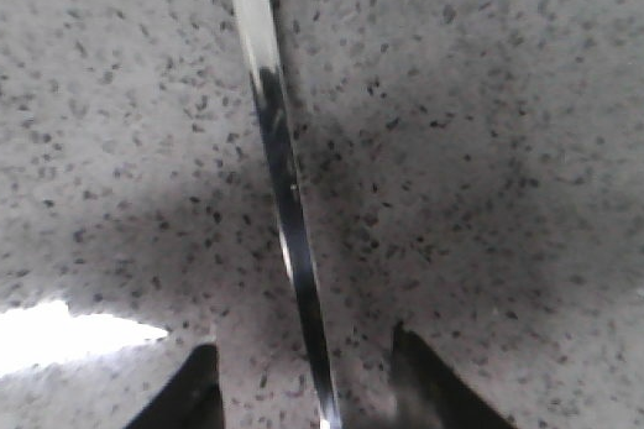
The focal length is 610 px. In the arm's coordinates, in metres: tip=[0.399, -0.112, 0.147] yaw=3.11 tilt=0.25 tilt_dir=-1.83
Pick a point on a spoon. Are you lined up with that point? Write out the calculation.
Spoon: at (288, 219)
Going straight down, the gripper lands at: (302, 331)
Offset right in the picture ≈ -0.002 m
Offset up in the picture ≈ 0.028 m
Picture right, in the arm's axes = (cos(yaw), sin(yaw)) = (cos(3.11), sin(3.11)) = (-1.000, 0.032)
Picture up, in the arm's axes = (-sin(yaw), cos(yaw)) = (-0.032, -1.000)
Move = offset right * picture right + offset up * picture up = -0.002 * (-1.000, 0.032) + 0.028 * (-0.032, -1.000) = (0.001, -0.028) m
New position = tip + move = (0.399, -0.112) + (0.001, -0.028) = (0.400, -0.140) m
Length of the move = sqrt(0.001^2 + (-0.028)^2) = 0.028 m
Lined up (within 0.02 m)? 0.028 >= 0.02, so no
